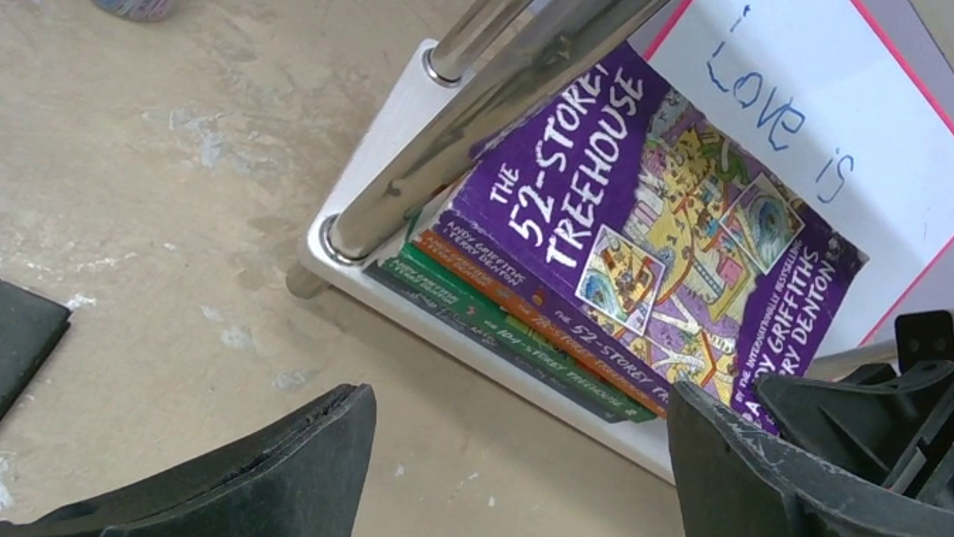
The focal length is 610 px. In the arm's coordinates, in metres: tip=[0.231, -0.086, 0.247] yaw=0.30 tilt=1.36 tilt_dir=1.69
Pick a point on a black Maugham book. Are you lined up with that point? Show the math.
Black Maugham book: at (2, 323)
Spot straight below the gripper: (236, 504)
Offset right in the picture ~ -0.115 m
Offset up in the picture ~ 0.063 m
Picture right, in the arm's axes = (cos(yaw), sin(yaw)) = (cos(0.30), sin(0.30)) = (0.955, 0.296)
Picture up, in the arm's axes = (-sin(yaw), cos(yaw)) = (-0.296, 0.955)
Move = offset right * picture right + offset up * picture up = -0.115 * (0.955, 0.296) + 0.063 * (-0.296, 0.955) = (-0.128, 0.026) m
New position = tip + move = (0.231, -0.086) + (-0.128, 0.026) = (0.103, -0.060) m
Distance to move = sqrt((-0.128)**2 + 0.026**2) = 0.131 m
Lined up (within 0.02 m)? 0.131 >= 0.02, so no
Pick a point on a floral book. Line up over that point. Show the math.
Floral book: at (619, 225)
Spot straight below the gripper: (236, 504)
Offset right in the picture ~ 0.095 m
Offset up in the picture ~ 0.115 m
Picture right, in the arm's axes = (cos(yaw), sin(yaw)) = (cos(0.30), sin(0.30)) = (0.955, 0.296)
Picture up, in the arm's axes = (-sin(yaw), cos(yaw)) = (-0.296, 0.955)
Move = offset right * picture right + offset up * picture up = 0.095 * (0.955, 0.296) + 0.115 * (-0.296, 0.955) = (0.057, 0.138) m
New position = tip + move = (0.231, -0.086) + (0.057, 0.138) = (0.288, 0.052) m
Distance to move = sqrt(0.057**2 + 0.138**2) = 0.149 m
Lined up to begin with (within 0.02 m)? 0.149 >= 0.02, so no
